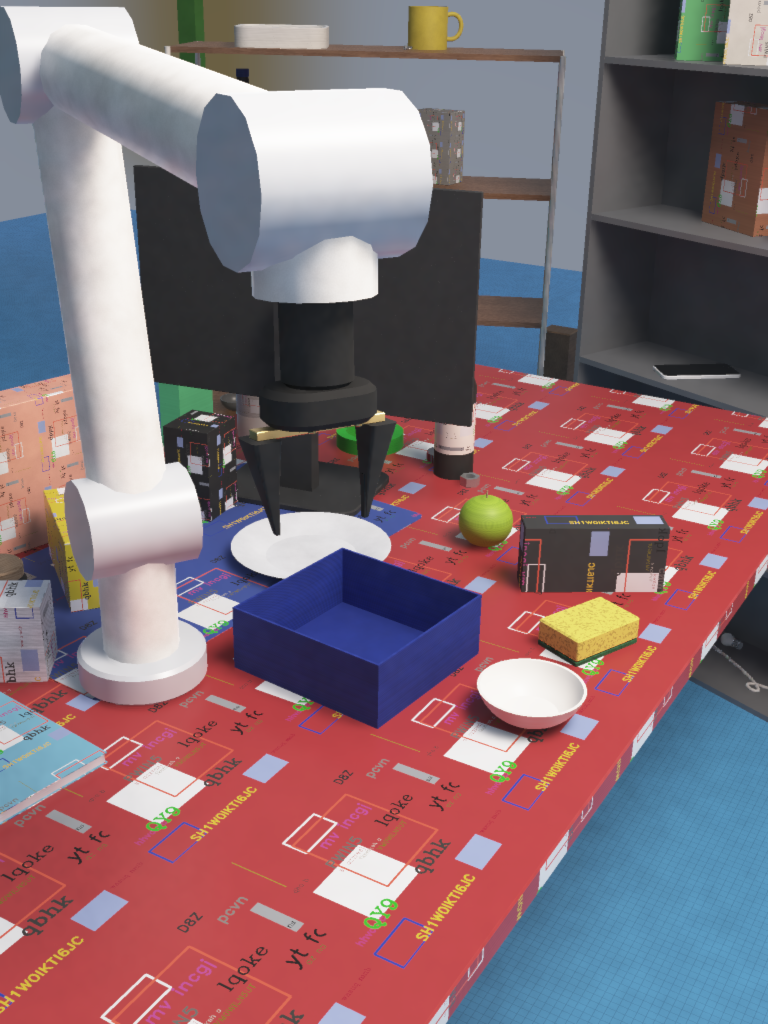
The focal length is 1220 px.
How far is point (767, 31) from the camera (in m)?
2.07
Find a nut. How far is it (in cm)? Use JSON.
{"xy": [469, 480], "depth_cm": 178.4}
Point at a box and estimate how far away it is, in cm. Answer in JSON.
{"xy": [205, 457], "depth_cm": 162.1}
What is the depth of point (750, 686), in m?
2.44
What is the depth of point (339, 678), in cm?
122.1
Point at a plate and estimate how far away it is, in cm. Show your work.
Position in the image: (305, 541)
Edges: (233, 555), (380, 528)
Size in the image = √((380 - 233)² + (555 - 528)²) = 149 px
Real size ≈ 20.2 cm
Depth = focal length × real size / size in the image = 1220 × 20.2 / 149 = 165.4 cm
